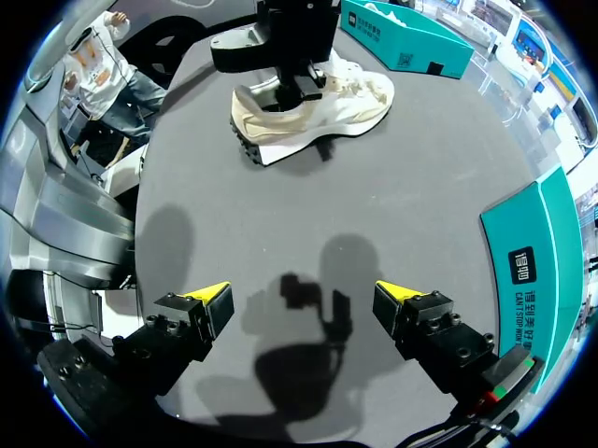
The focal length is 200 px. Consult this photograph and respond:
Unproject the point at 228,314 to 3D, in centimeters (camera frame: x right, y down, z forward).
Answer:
(-4.4, 5.9, 10.1)

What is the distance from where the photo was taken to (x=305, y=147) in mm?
301

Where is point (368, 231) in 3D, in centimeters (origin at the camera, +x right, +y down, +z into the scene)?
(8.7, 2.3, 25.3)

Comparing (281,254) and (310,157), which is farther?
(310,157)

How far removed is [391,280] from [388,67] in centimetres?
49.6

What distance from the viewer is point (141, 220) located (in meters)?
0.282

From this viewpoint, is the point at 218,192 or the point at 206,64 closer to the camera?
the point at 218,192

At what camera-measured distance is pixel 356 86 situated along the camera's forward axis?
0.799 feet

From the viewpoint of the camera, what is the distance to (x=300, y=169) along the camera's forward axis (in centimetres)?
28.8

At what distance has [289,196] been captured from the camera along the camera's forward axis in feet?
0.905

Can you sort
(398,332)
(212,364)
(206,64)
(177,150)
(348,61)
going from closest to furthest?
1. (398,332)
2. (212,364)
3. (177,150)
4. (348,61)
5. (206,64)

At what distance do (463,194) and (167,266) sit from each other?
0.505 m

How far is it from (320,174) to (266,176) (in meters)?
0.079

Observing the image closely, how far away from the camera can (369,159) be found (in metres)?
0.288

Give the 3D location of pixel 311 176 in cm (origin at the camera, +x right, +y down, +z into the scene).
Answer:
(1.2, -5.5, 28.4)

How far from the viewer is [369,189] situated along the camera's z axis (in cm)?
27.2

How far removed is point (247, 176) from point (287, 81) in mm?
156

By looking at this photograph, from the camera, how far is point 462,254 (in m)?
0.230

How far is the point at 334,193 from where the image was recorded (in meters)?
0.273

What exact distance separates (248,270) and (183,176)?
0.674 ft

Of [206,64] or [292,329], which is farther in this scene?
[206,64]

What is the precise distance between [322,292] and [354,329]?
6.5 cm

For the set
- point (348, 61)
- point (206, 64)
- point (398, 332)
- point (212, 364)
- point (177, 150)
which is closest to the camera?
point (398, 332)
